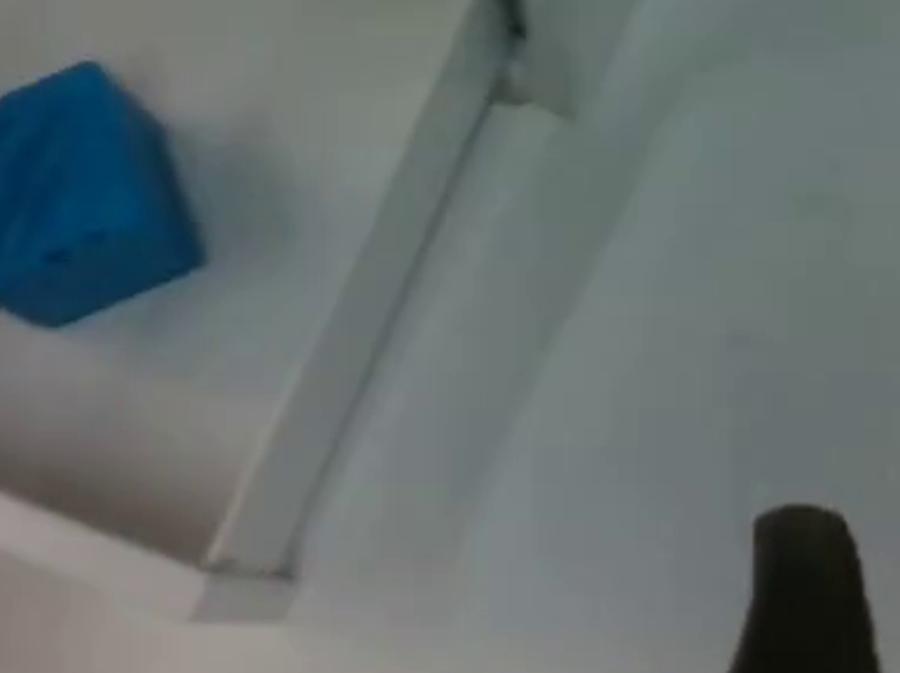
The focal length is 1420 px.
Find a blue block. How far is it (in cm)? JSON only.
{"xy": [64, 209], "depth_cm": 37.8}
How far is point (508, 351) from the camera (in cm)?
43.6
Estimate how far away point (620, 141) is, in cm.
46.3
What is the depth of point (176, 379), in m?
0.434
